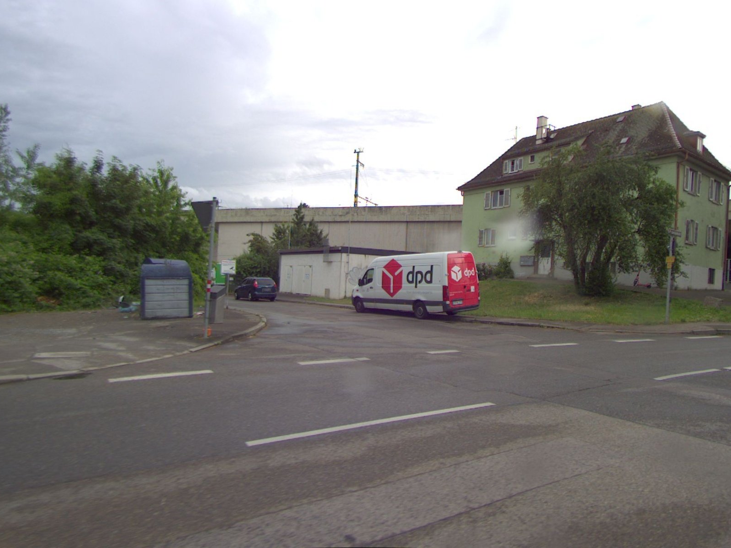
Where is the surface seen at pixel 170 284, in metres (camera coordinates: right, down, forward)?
(-6.14, 0.33, 14.18)

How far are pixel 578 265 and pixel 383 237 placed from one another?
1275 inches

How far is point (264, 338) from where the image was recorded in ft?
35.4

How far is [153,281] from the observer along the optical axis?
14.0 m

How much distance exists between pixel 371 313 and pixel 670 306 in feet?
40.6

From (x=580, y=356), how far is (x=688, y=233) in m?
24.1

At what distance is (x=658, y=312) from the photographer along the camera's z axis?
17.2 m

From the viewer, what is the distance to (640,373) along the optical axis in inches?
297

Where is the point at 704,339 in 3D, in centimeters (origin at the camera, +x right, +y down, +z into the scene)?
(922, 173, 1222)

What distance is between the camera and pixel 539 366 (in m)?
7.89

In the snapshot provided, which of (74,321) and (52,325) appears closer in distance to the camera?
(52,325)

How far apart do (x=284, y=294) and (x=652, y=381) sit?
85.7ft

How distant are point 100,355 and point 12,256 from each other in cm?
1215

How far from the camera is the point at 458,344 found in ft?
34.0

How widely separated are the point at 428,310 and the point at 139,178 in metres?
15.2

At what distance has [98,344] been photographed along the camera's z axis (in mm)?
8666

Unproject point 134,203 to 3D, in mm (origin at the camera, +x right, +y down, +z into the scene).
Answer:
(-10684, -3119, 20850)

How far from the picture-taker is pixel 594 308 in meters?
18.7

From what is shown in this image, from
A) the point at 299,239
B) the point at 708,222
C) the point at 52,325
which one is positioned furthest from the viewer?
the point at 299,239

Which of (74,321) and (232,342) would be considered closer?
(232,342)

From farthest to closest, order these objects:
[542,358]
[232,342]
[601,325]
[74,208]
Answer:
[74,208] > [601,325] > [232,342] > [542,358]

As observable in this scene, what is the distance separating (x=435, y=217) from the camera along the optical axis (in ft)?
170

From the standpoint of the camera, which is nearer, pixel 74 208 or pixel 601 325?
pixel 601 325
